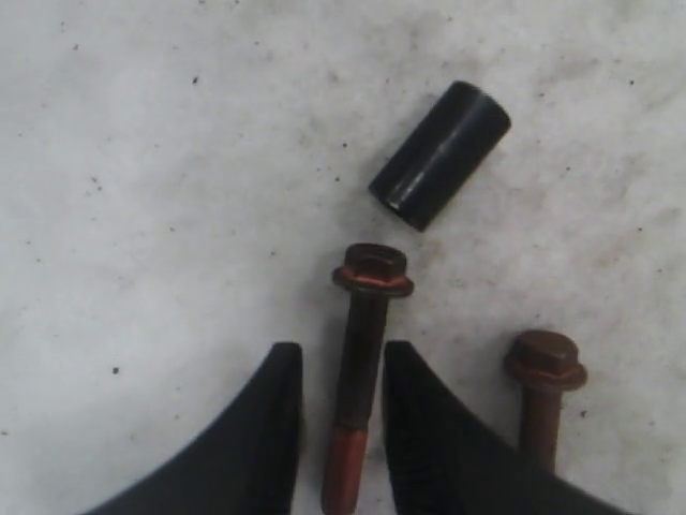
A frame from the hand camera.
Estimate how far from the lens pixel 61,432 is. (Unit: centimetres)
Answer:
13.6 cm
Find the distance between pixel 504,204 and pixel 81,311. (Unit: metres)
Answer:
0.112 m
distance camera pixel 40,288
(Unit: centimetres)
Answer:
13.0 cm
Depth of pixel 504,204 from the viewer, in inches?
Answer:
5.5 in
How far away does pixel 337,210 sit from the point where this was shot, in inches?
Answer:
5.3 in
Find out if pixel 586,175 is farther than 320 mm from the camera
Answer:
no
